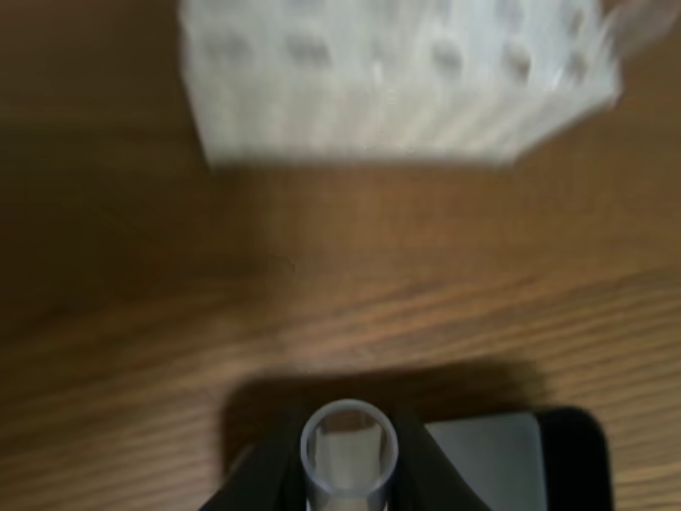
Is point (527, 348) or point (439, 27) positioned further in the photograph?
point (527, 348)

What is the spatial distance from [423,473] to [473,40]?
0.590ft

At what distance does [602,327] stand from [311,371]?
0.602 ft

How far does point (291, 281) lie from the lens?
25.0 centimetres

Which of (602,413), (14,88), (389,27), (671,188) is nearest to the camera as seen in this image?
(389,27)

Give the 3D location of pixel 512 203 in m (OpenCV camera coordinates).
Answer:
(0.107, -0.032, 0.284)

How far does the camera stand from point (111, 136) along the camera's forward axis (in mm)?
243

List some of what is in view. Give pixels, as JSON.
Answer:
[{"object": "held tube", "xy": [351, 454]}]

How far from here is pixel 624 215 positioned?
0.982ft

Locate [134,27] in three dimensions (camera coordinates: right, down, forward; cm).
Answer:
(-11.4, -12.6, 25.5)

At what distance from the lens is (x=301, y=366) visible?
0.24m

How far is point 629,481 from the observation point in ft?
0.88

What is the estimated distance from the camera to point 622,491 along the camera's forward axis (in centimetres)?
26.7

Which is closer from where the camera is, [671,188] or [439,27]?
[439,27]

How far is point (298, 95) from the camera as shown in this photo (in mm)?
206

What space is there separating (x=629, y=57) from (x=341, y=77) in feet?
0.83

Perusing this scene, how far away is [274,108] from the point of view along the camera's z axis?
0.715 ft

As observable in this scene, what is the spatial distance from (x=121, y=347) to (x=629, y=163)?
1.090ft
